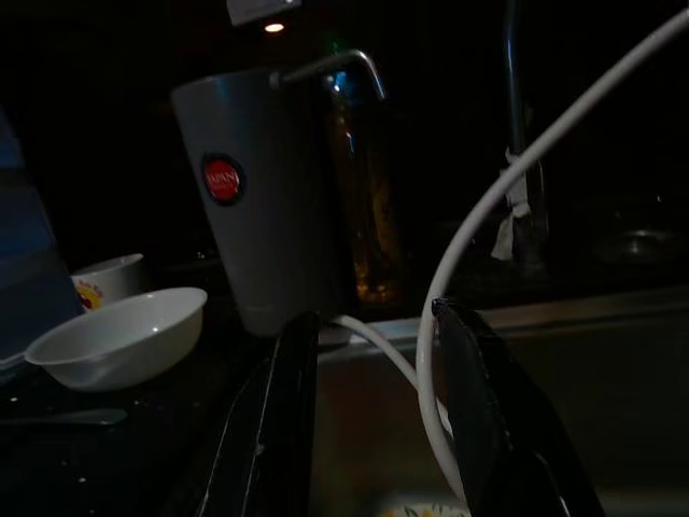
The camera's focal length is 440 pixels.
Straight-line distance, the spot at pixel (367, 280) to the hose at (458, 239) (mm)? Reply in plain English.
Answer:
I get 172 mm.
is the camera less than 270 mm away from the spot at pixel (141, 280)
(yes/no)
Answer:
No
Kindly provide the distance between the spot at pixel (279, 142) and the spot at pixel (483, 427). Measure in mm. Reply in plain English.
Answer:
Straight line: 349 mm.
Who's closer to the camera, the spot at pixel (80, 445) or the spot at pixel (58, 264)? Reply in plain English.
Answer:
It's the spot at pixel (80, 445).
